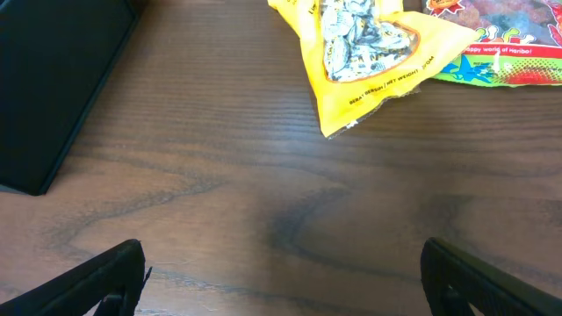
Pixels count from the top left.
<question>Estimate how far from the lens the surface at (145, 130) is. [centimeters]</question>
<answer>20.9</answer>
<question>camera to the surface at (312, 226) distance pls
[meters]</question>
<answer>0.174</answer>
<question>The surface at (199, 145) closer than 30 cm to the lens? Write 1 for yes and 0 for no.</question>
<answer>1</answer>
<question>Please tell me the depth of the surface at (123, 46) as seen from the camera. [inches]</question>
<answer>9.7</answer>
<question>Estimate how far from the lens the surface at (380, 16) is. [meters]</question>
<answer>0.204</answer>
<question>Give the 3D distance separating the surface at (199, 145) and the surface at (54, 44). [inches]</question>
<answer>4.6</answer>
